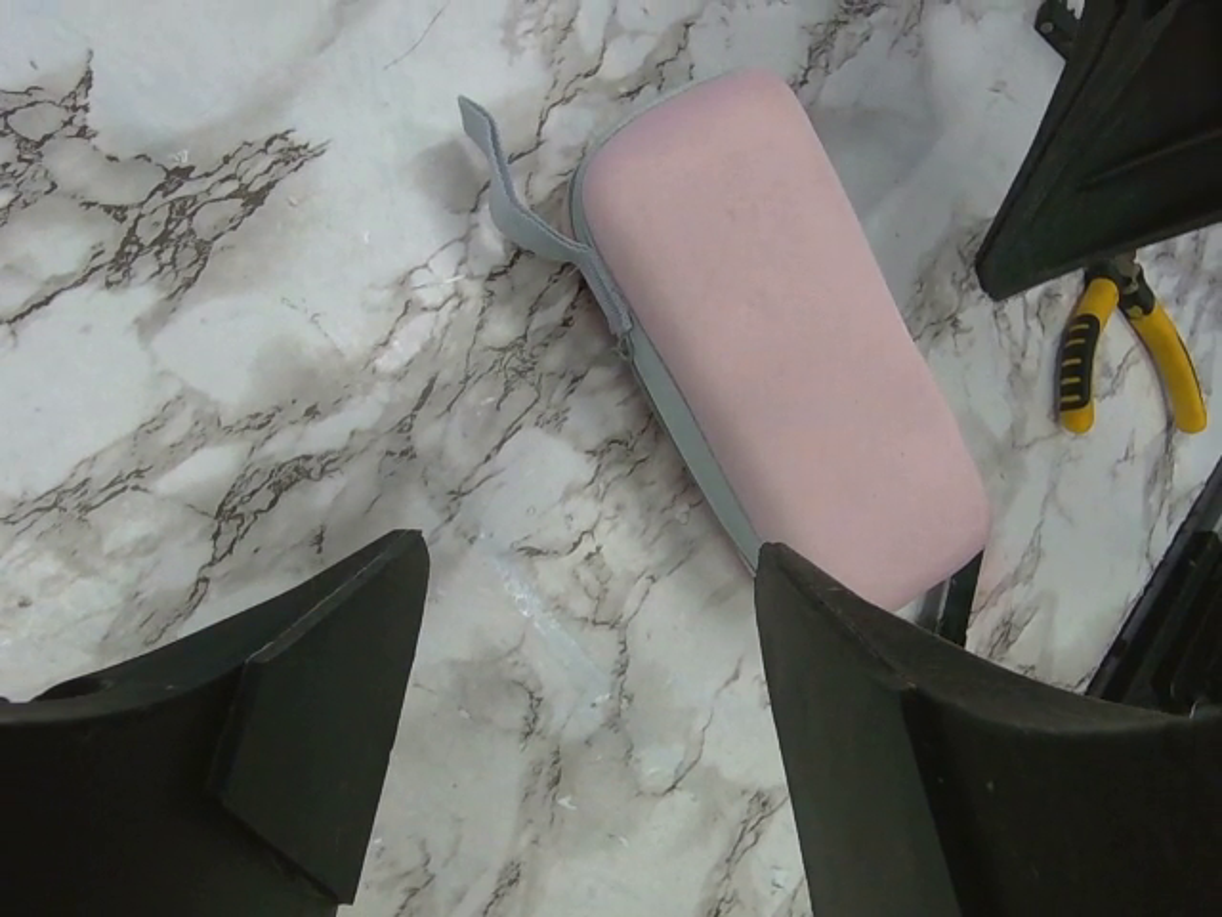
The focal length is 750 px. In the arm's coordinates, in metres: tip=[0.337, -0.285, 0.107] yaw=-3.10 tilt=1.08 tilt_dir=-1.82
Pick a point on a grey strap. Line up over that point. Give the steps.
Grey strap: pixel (506, 182)
Going straight down, the gripper lands at: (460, 563)
Error right in the image ≈ 0.008 m
Error up in the image ≈ 0.119 m
Image right, in the arm's axes = (cos(yaw), sin(yaw)) = (cos(-3.10), sin(-3.10)) = (-0.999, -0.042)
Image up, in the arm's axes = (-sin(yaw), cos(yaw)) = (0.042, -0.999)
Move = error right × image right + error up × image up = 0.008 × (-0.999, -0.042) + 0.119 × (0.042, -0.999) = (-0.003, -0.119) m
Target = tip + move = (0.337, -0.285) + (-0.003, -0.119) = (0.334, -0.404) m
Distance to move = √((-0.003)² + (-0.119)²) = 0.119 m
Lined up before moving (within 0.02 m)? 0.119 ≥ 0.02, so no
